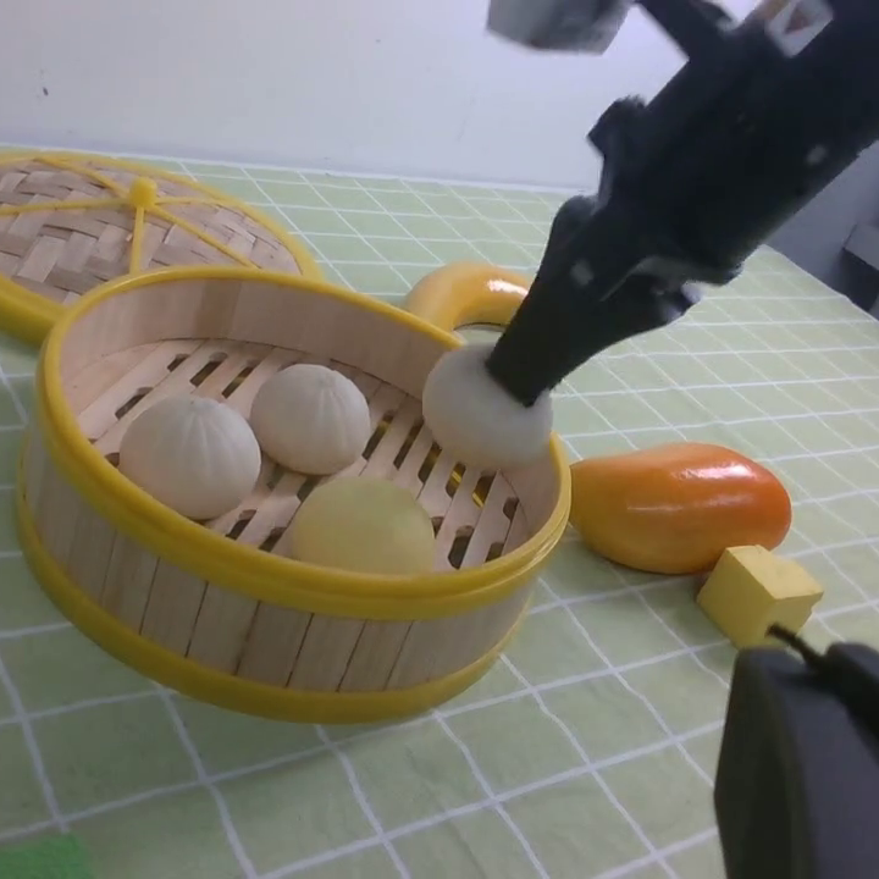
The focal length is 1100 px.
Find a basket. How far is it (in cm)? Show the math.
Position in the image: (289, 639)
Endpoints: (27, 436), (545, 559)
Apparent span = √((545 - 27)² + (559 - 436)²) = 532 px
Real span ≈ 19.9 cm
Distance from the camera = focal length × real span / apparent span = 1100 × 19.9 / 532 = 41.1 cm
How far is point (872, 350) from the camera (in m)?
0.97
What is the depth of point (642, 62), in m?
1.02
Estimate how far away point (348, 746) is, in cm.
39.7
